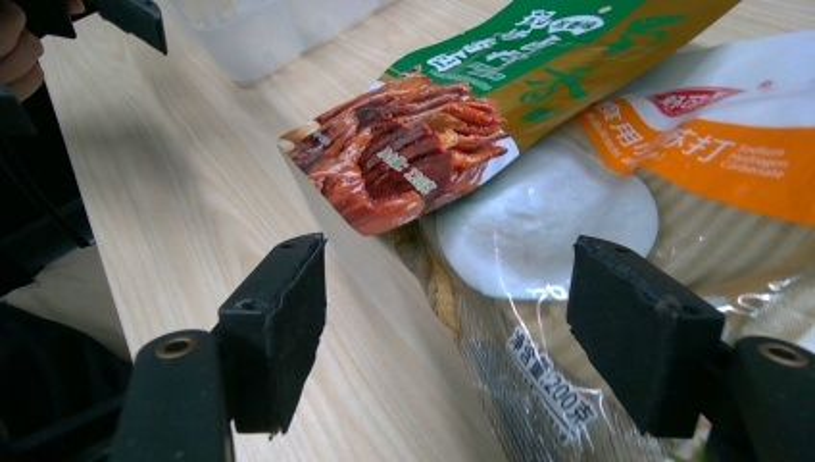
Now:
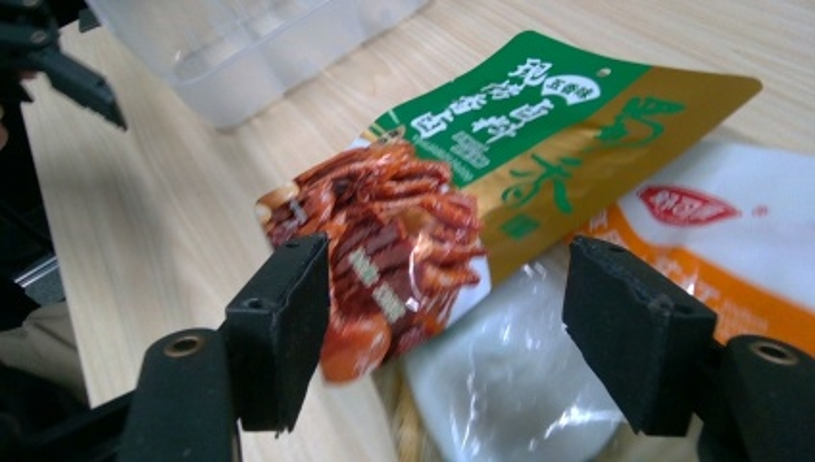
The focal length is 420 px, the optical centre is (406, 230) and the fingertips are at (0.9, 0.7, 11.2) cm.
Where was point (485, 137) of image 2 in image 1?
[499, 63]
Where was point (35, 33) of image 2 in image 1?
out of view
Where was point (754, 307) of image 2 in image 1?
[769, 142]
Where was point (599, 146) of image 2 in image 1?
[608, 56]
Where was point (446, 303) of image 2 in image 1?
[477, 172]
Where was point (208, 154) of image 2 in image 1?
[230, 106]
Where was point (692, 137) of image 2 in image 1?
[695, 31]
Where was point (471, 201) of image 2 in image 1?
[491, 104]
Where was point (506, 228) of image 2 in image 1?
[527, 117]
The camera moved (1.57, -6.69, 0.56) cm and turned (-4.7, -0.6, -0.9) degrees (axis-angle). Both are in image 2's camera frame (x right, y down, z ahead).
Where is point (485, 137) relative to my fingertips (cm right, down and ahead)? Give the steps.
Same point in image 1: (499, 63)
Lens distortion: small
Without the rotation = (499, 63) rotated by (4.7, 0.6, 0.9) degrees = (510, 23)
Parallax in y = 23 - 137 = -114 px
Pixels from centre = 23 - 230 = -207 px
Depth = (focal length · move down - pixels from centre · move ahead) / parallax = (420 · (-6.69) - (-207) · 0.56) / (-114) = (-2809.8 - (-115.92)) / (-114) = -2693.88 / (-114) = 23.6 cm
Right of the camera = (x - centre x) · depth / focal length = (485 - 406) · 23.6 / 420 = 4.4 cm
Down from the camera = (y - centre y) · depth / focal length = (137 - 230) · 23.6 / 420 = -5.2 cm
From the fingertips = (right, down, depth) - fingertips = (4.4, -5.2, 23.6) - (0.9, 0.7, 11.2) = (3.5, -5.9, 12.4) cm
If I closed now, would that point be between the fingertips? no
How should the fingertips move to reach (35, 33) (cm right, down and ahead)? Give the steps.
Same point in image 1: out of view, so can't triangulate
Depth ≈ 19.5 cm
Right of the camera ≈ -17.4 cm
Down from the camera ≈ -9.2 cm
From the fingertips = (right, down, depth) - fingertips = (-17.4, -9.2, 19.5) - (0.9, 0.7, 11.2) = (-18.3, -9.9, 8.3) cm
If I closed now, would that point be between the fingertips? no
